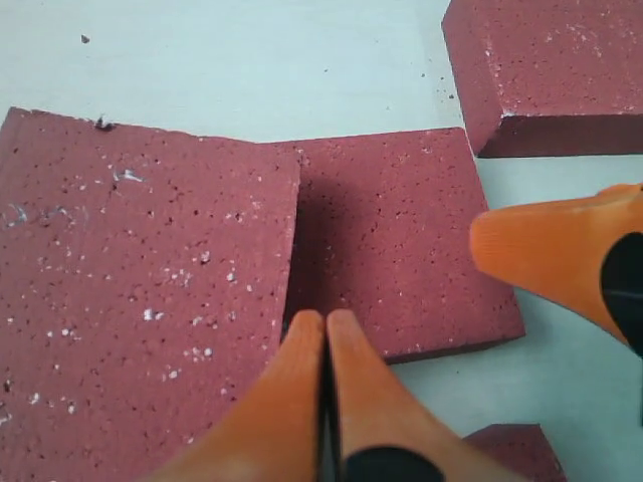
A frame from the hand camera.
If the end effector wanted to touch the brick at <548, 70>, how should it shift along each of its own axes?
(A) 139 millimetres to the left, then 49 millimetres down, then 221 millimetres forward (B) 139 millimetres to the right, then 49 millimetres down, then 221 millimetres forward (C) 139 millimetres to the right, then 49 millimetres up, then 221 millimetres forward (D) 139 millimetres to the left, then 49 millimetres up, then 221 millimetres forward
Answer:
C
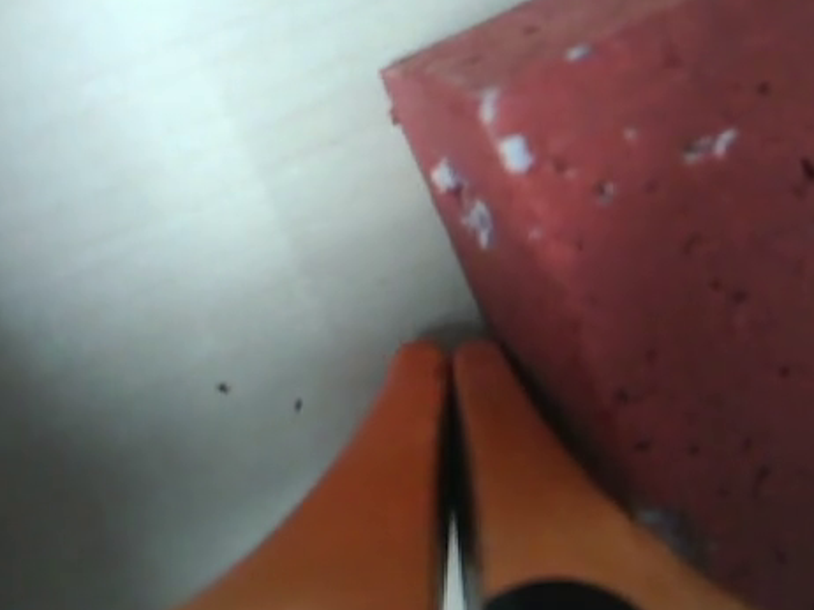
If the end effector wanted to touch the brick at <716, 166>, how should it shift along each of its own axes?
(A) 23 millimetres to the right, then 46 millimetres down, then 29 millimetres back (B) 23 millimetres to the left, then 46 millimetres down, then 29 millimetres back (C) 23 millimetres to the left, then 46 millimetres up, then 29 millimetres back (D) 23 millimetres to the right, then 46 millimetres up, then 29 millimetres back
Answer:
D
